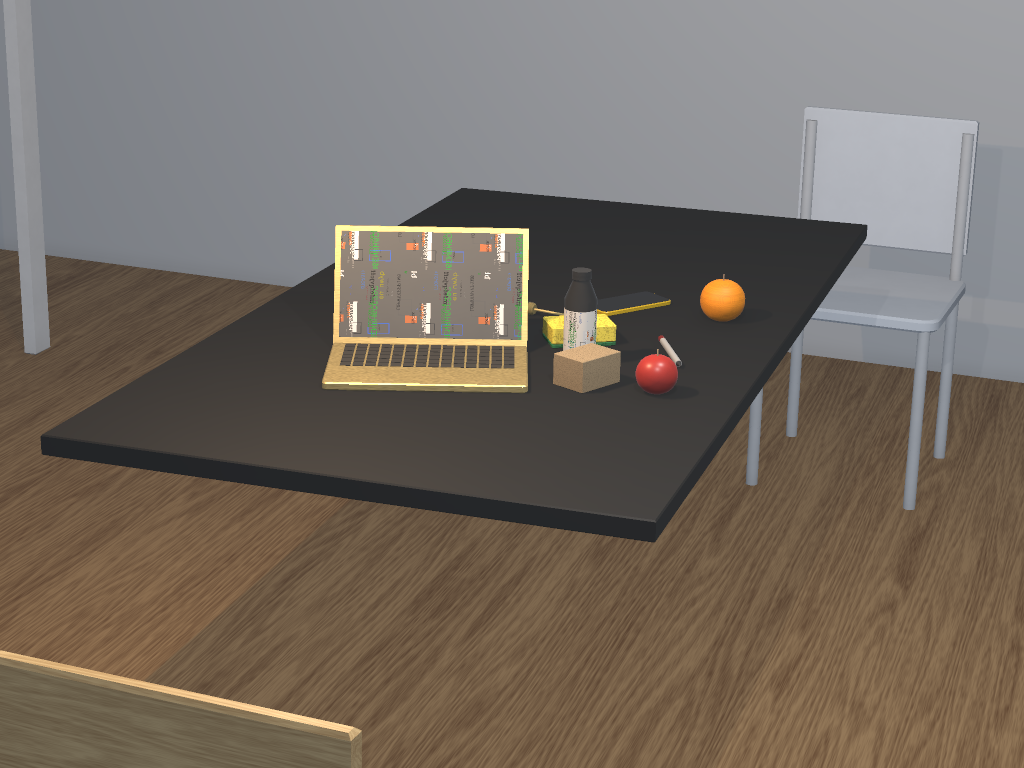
Question: How far is the point at x=167, y=248 from where the picture was taken, in cm? Round it. Don't use digits.
Answer: Six hundred forty-nine centimetres

Question: What's the distance from my viewpoint to the box near x=586, y=367, in cm? Round it. Don't use digits.
Answer: Two hundred eighty-nine centimetres

Question: Please determine how far apart the bottle near x=580, y=311 and the box near x=586, y=367 are. (Unit: cm) Round it. Don't use digits.
Answer: Thirteen centimetres

